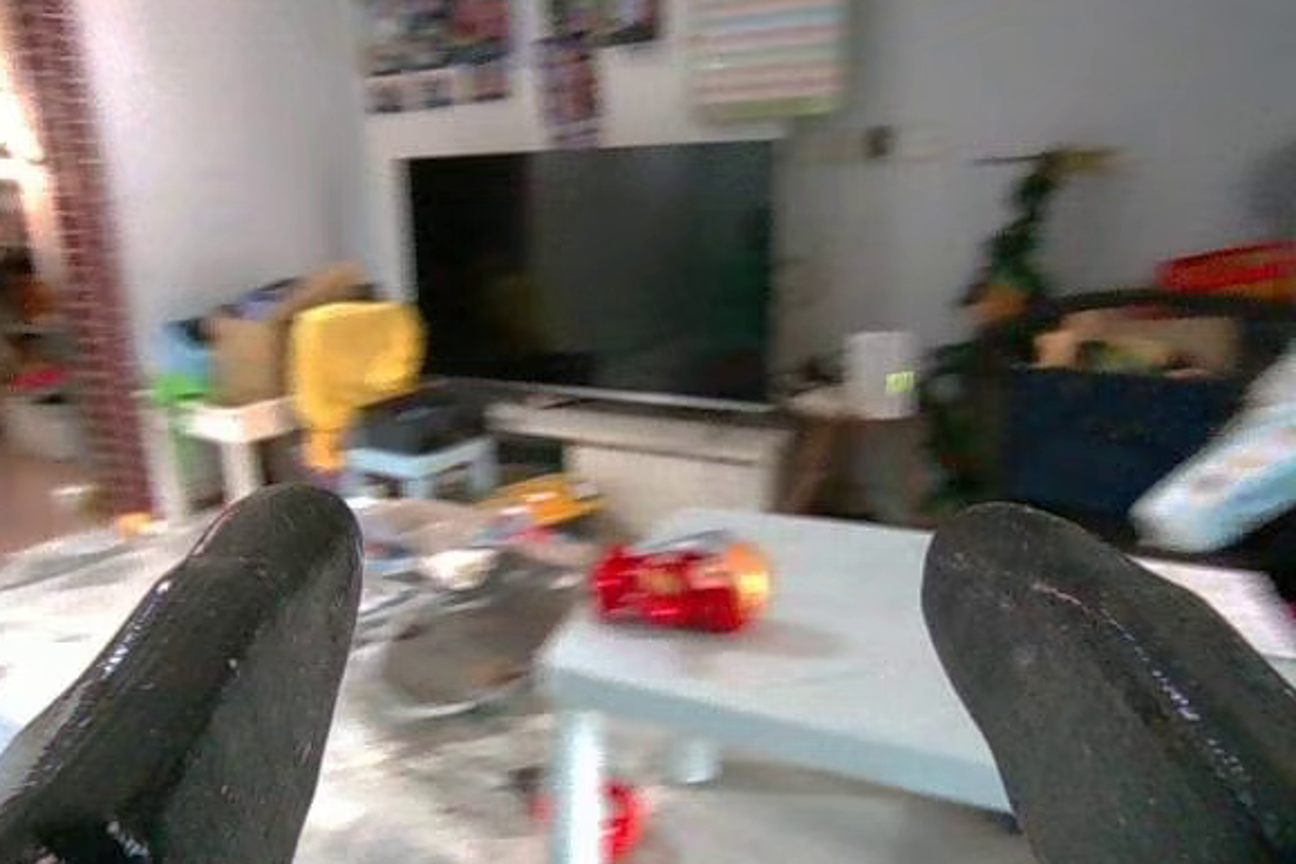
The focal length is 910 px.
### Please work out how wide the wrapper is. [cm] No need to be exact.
The wrapper measures 10 centimetres across.

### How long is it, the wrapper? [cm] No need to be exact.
The span of the wrapper along its longest direction is 20 centimetres.

